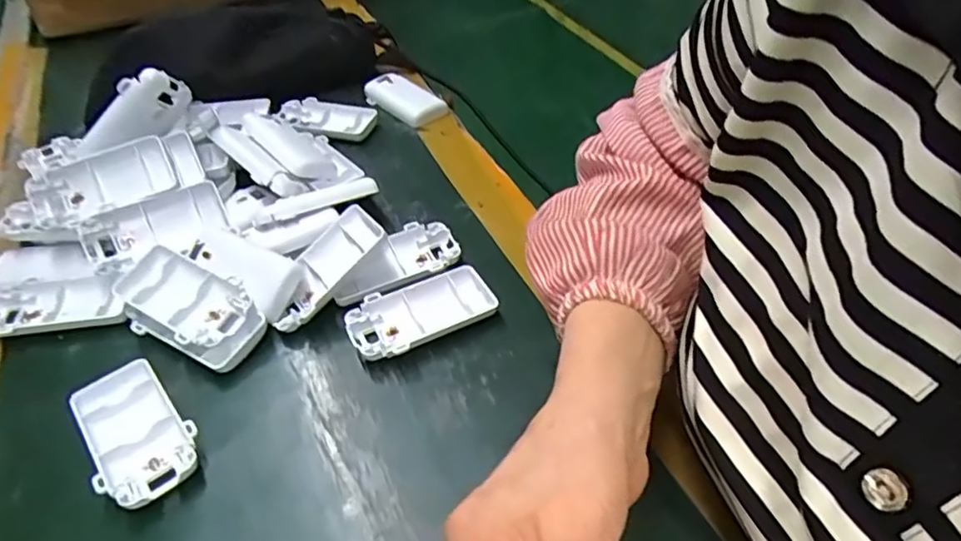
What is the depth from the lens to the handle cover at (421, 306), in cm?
40.0
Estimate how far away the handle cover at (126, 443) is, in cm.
34.8
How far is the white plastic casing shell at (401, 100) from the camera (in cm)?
60.5
